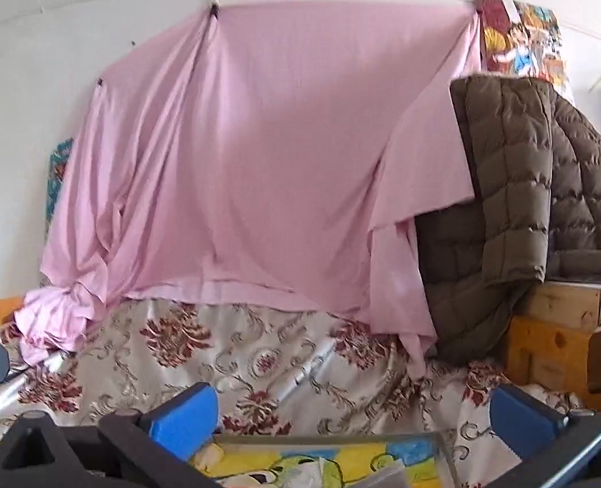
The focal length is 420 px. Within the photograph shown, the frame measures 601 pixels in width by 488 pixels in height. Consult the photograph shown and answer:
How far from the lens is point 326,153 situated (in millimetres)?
1234

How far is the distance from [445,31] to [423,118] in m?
0.562

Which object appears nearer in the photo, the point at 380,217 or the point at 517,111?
the point at 517,111

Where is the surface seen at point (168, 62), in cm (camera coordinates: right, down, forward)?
(-45.0, -60.5, 128.5)

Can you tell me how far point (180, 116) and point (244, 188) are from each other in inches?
12.78

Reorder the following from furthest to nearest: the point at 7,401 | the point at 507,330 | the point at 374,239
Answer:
the point at 374,239, the point at 507,330, the point at 7,401

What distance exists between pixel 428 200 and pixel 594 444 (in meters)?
0.860

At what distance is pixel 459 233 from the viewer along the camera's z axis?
2.806ft

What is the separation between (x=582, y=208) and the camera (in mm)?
751

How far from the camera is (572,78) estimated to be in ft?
4.342

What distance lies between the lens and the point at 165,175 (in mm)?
1217

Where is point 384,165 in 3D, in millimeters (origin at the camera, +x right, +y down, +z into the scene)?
(209, -202, 1052)

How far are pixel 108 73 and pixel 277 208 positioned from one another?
0.803 m

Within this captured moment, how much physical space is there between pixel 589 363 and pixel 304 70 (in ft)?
3.767

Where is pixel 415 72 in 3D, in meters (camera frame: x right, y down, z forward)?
(0.351, -0.556, 1.253)

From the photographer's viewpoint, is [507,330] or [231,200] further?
[231,200]

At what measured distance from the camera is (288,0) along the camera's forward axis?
1.311 metres

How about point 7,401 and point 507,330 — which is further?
point 507,330

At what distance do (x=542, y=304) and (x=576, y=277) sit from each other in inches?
3.54

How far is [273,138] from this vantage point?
1.248 m

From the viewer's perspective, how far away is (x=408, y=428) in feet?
2.149

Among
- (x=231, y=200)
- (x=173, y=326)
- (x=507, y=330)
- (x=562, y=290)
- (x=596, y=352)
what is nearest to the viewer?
(x=596, y=352)

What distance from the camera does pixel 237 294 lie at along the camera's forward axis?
3.077 feet
